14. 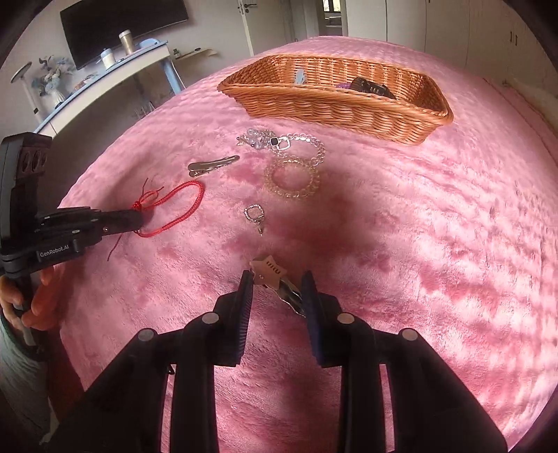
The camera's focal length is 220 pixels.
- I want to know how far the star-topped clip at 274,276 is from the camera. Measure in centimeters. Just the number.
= 12.9
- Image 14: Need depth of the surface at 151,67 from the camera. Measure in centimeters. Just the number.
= 103.5
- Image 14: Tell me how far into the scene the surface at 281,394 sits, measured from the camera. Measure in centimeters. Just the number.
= 9.5
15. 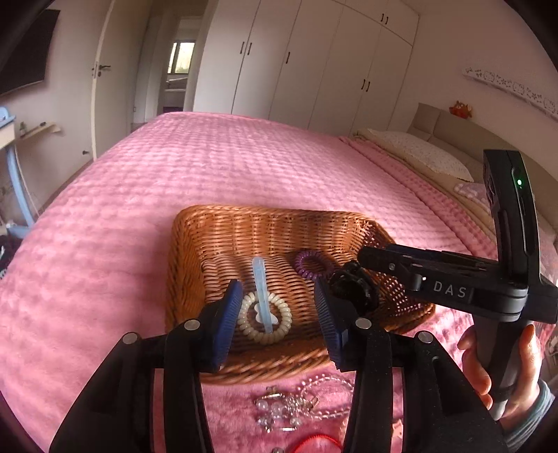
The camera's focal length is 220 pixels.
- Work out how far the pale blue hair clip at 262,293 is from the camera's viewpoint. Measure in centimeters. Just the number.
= 20.3
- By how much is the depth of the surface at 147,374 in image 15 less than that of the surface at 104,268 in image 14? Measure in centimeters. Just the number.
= 10.7
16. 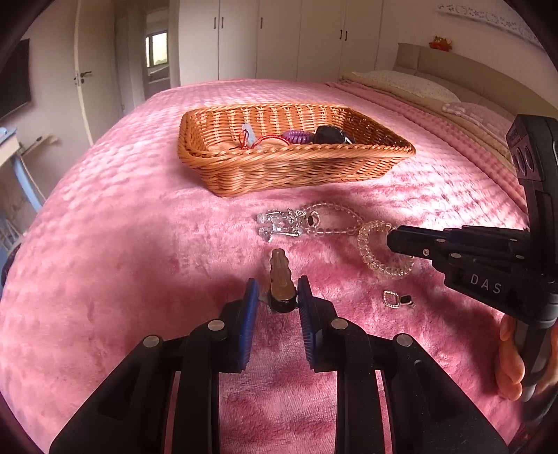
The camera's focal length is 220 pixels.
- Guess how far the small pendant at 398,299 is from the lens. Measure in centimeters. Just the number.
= 14.0
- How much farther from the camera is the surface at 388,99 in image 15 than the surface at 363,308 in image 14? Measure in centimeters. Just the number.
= 173.2
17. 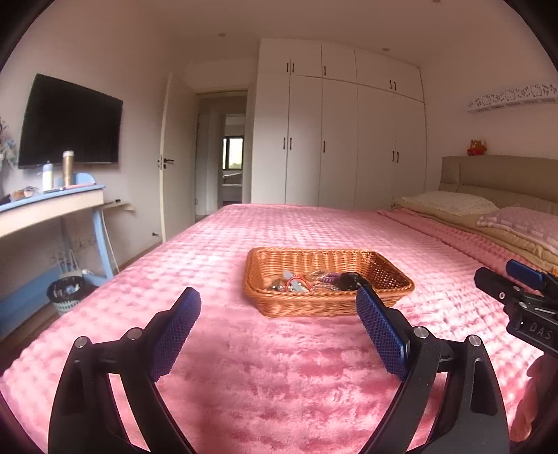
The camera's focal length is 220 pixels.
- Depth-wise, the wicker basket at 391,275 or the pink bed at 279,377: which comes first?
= pink bed
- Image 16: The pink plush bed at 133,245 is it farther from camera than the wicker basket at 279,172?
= no
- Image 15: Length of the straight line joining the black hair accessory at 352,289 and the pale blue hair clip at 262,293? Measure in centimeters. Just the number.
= 9.5
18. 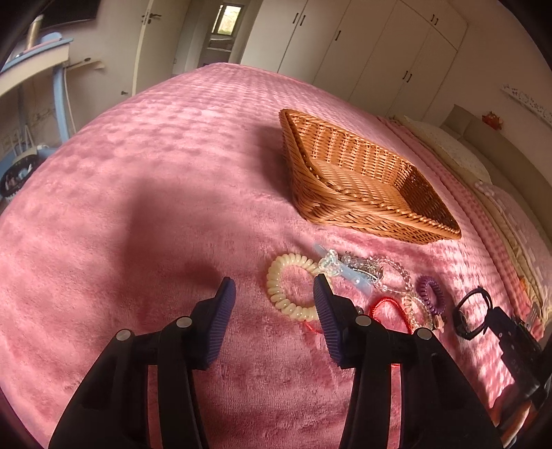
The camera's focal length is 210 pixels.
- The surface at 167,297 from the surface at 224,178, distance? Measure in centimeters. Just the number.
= 13.6
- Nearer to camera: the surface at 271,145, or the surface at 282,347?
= surface at 282,347
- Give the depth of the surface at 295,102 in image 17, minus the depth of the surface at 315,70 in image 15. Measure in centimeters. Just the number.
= 40.8
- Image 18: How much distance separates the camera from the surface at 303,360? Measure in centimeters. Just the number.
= 11.9
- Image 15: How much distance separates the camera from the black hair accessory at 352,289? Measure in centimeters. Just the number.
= 21.4
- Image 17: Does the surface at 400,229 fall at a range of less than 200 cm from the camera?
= yes
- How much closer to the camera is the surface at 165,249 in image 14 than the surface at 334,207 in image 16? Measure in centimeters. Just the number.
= 5.3
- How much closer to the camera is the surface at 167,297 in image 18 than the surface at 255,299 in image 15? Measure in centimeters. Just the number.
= 8.6
